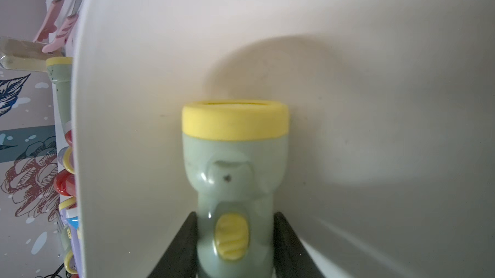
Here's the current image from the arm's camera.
The hand-frame displacement from the fingertips to the pale green flashlight at pixel (235, 182) is 0.0 centimetres to the left, 4.1 centimetres up and 1.6 centimetres back.
